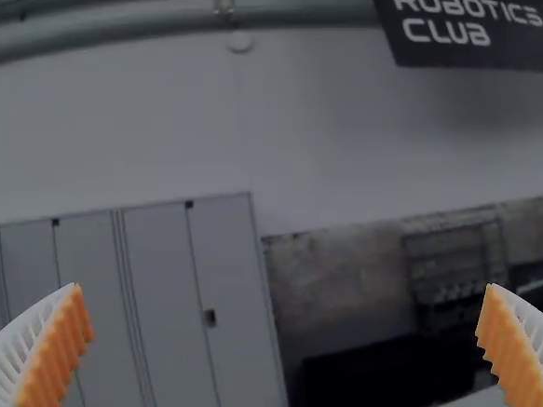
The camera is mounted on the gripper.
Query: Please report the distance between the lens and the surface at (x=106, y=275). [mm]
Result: About 1225 millimeters
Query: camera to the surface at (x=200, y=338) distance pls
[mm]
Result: About 1246 millimeters
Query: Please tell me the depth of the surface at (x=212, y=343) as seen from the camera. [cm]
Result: About 124.8 centimeters
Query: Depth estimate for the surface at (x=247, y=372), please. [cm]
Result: About 125.3 centimeters
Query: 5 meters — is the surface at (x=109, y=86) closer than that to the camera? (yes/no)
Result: Yes
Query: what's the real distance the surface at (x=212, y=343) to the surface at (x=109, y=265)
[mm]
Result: About 326 millimeters
